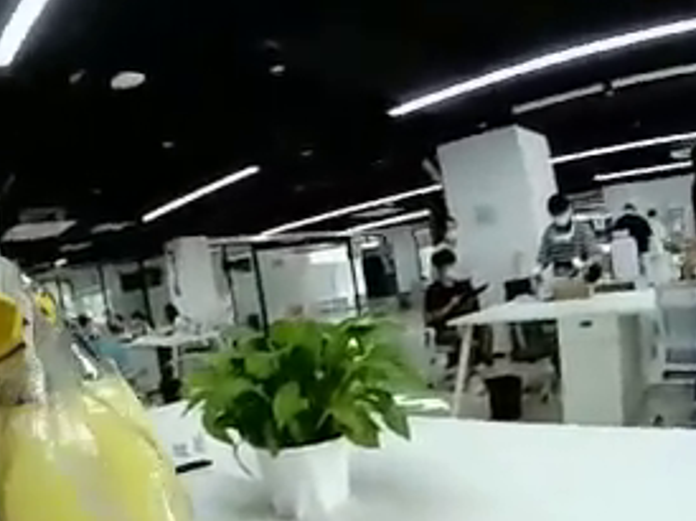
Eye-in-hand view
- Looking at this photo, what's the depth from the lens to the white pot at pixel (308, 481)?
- 765mm from the camera.
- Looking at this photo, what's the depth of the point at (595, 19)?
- 3167mm from the camera.
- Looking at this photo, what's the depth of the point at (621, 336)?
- 2824mm from the camera.
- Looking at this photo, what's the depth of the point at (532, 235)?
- 5400mm from the camera.
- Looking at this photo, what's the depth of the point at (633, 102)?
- 5080mm from the camera.
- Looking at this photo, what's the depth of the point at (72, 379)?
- 112mm from the camera.
